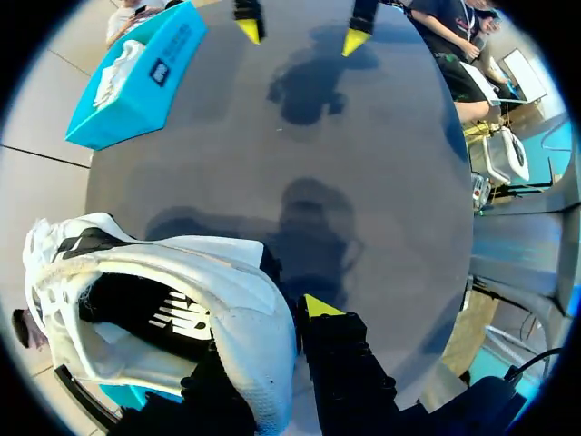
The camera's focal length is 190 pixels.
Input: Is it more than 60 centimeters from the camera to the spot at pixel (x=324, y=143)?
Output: no
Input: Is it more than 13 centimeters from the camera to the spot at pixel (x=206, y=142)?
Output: yes
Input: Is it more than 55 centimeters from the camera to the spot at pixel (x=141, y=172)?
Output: no
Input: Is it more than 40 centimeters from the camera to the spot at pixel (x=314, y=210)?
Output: no
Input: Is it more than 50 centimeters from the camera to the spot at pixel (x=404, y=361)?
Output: no
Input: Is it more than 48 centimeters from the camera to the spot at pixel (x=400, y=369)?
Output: no
